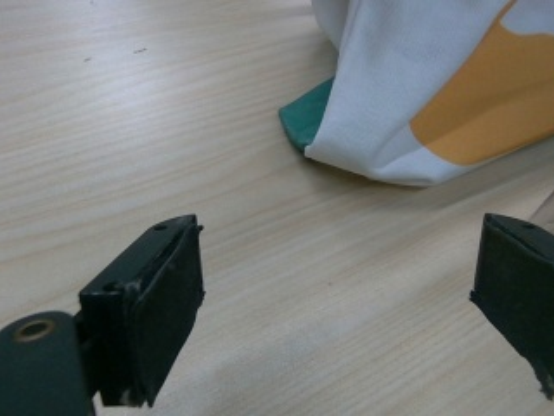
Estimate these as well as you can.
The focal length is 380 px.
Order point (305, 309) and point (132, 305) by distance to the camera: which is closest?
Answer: point (132, 305)
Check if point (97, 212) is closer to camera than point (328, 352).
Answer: no
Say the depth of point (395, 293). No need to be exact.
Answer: 155 millimetres
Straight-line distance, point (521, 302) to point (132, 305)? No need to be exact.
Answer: 78 millimetres
